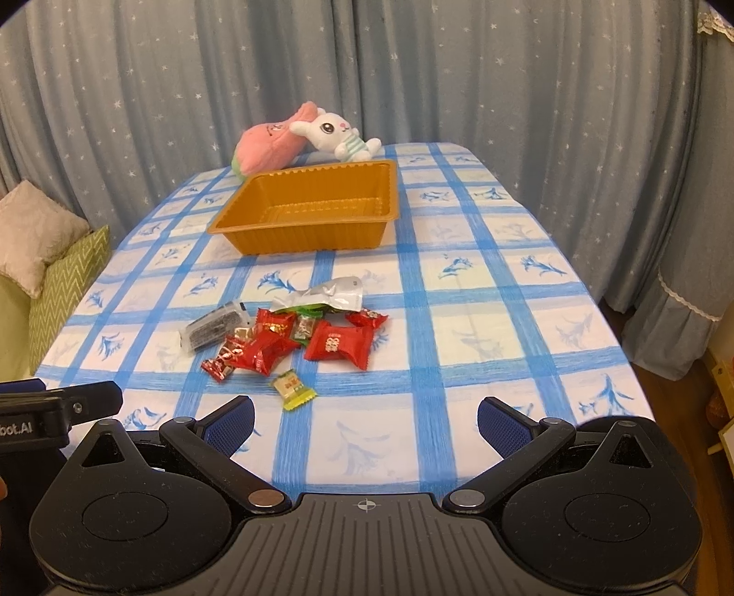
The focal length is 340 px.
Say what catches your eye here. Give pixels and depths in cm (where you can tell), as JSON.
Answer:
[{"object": "empty orange tray", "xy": [312, 216]}, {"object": "wrapped snacks", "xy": [298, 334], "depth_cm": 34.8}]

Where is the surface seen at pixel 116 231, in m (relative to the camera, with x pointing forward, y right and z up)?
(1.061, -0.984, 0.337)

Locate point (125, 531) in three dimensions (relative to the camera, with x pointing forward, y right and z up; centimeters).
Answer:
(3.9, -4.1, -3.6)

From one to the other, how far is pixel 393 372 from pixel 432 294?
0.12 m

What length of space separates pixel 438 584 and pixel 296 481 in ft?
0.77

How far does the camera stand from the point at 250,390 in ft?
1.03

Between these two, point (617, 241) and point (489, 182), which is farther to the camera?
point (617, 241)

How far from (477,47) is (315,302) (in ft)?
2.89

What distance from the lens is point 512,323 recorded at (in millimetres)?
346

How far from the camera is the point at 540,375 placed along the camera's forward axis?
29.2 centimetres

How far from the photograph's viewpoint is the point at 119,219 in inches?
40.97

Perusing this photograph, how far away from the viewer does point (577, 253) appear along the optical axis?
1.14m

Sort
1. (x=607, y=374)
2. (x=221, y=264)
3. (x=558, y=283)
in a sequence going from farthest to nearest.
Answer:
(x=221, y=264) → (x=558, y=283) → (x=607, y=374)

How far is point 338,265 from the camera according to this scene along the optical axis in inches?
17.85

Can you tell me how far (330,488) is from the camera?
0.782ft

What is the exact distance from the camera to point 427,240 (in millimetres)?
482

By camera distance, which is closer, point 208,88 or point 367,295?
point 367,295

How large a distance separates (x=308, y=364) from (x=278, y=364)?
0.03 m
